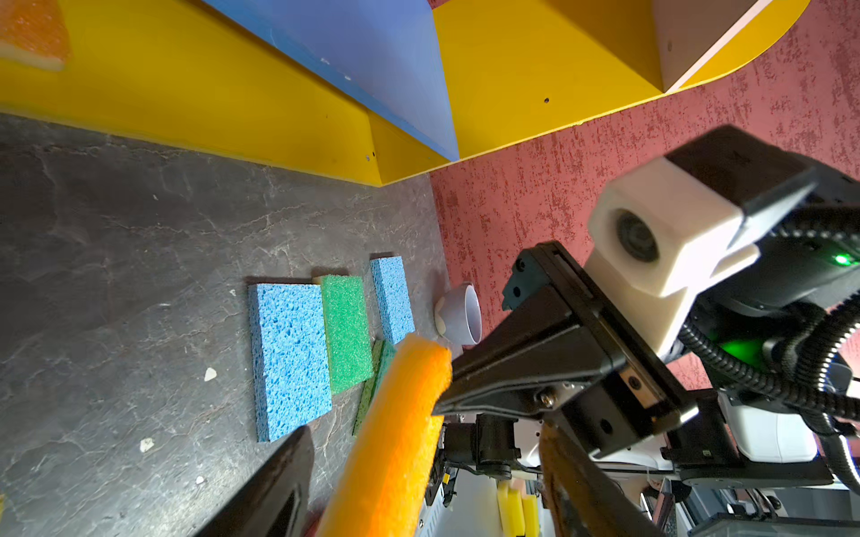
The TCP reaches the orange sponge @ (374, 506) after a tool-frame translation of 1.5 cm to the left, 1.3 cm down and 1.0 cm back.
To be level with the green sponge @ (345, 310), the gripper must still advance 22.5 cm.
The approach depth from the fingertips to the blue sponge @ (288, 329) is about 16.1 cm.
